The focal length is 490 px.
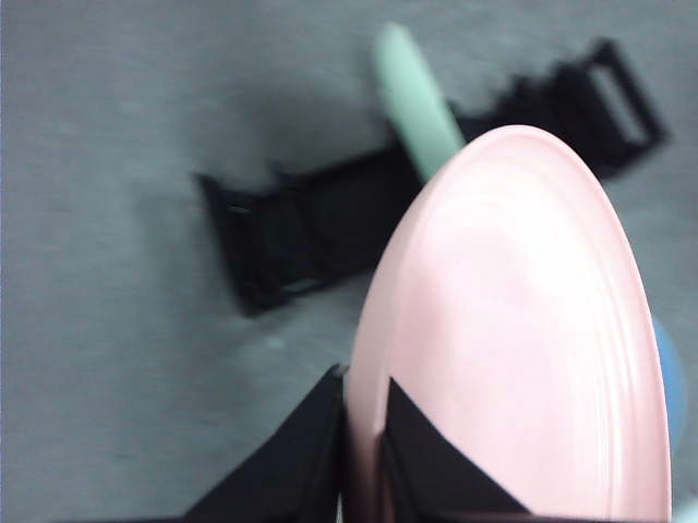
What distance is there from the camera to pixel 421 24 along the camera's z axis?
566 millimetres

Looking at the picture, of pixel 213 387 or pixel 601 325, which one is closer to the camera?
pixel 601 325

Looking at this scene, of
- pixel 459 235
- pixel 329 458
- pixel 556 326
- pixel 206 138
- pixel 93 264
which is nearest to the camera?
pixel 329 458

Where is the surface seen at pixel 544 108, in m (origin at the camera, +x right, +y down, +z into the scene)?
(0.180, -0.148, 0.477)

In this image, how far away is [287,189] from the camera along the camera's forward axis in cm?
48.6

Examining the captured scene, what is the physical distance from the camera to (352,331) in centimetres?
46.5

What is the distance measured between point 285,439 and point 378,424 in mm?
17

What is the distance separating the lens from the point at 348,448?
90 mm

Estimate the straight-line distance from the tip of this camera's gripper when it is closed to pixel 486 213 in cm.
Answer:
8.5

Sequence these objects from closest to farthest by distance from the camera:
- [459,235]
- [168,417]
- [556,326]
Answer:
[459,235] → [556,326] → [168,417]

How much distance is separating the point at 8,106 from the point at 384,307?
0.58 metres

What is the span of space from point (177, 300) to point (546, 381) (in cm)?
35.7

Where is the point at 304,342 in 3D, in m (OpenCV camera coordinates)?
(-0.048, 0.075, 0.459)

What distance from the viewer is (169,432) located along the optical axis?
434mm

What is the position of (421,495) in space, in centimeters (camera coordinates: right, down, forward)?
(0.9, 3.4, 7.1)

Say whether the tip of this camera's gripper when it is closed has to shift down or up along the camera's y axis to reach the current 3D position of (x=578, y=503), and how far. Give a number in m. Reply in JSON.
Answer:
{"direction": "down", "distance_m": 0.075}

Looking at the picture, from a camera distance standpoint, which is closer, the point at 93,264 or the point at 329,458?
the point at 329,458

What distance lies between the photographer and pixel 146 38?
54.5 cm

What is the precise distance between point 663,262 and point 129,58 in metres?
0.60

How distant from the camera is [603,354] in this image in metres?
0.23

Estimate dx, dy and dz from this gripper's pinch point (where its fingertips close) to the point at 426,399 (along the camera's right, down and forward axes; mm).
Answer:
(19, 10, 20)

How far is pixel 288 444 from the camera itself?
8.6 cm

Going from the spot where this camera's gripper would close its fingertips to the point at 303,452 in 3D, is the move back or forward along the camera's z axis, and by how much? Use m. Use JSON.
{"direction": "back", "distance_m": 0.040}

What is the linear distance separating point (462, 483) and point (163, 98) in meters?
0.54

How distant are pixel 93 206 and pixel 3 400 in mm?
191

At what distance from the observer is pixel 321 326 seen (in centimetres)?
46.4

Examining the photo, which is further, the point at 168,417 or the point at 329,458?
the point at 168,417
